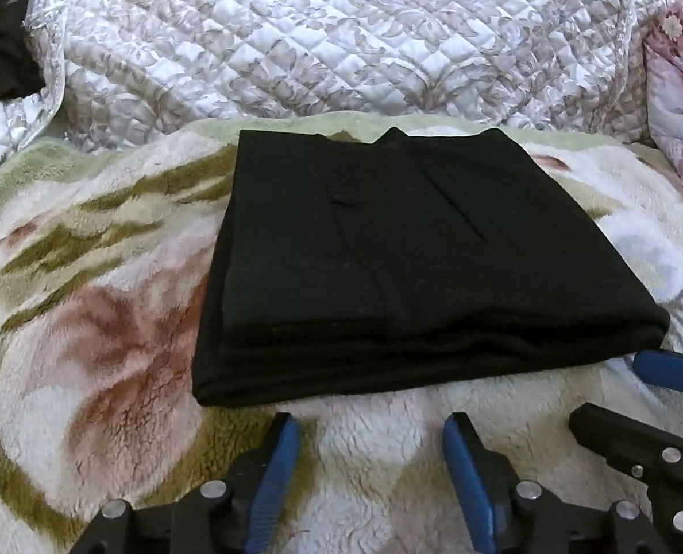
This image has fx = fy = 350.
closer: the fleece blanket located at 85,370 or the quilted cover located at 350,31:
The fleece blanket
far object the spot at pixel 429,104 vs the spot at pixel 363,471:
The spot at pixel 429,104
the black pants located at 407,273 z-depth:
12.5 centimetres
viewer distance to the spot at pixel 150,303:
18.3 centimetres
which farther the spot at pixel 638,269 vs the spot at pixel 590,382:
The spot at pixel 638,269
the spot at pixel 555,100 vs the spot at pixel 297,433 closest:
The spot at pixel 297,433
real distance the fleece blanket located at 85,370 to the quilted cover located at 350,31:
40.7 centimetres
